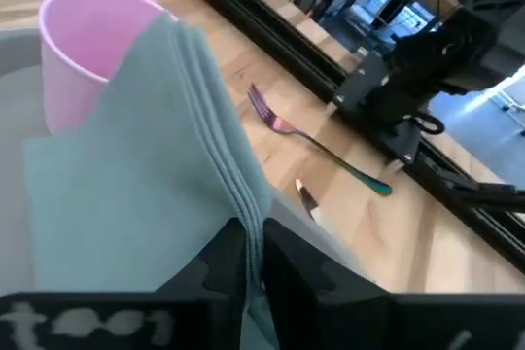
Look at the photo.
Prompt: Tell me whether the folded teal napkin seen at 137,185 is above or below the gripper axis in the wrist view, and how far. Use a full sentence.
Response: The TCP, moving up or down in the tool frame to center on the folded teal napkin seen at 137,185, needs to go 6 millimeters up.

Prompt: how much do we shift the wrist sideways to center the fingers on the folded teal napkin seen at 137,185
Use a full sentence.
Response: Relative to the jaws, the side-to-side position of the folded teal napkin seen at 137,185 is 49 millimeters left.

Prompt: What's the depth to the folded teal napkin seen at 137,185? Use a full sentence.
Response: The folded teal napkin seen at 137,185 is at a depth of 136 millimeters.

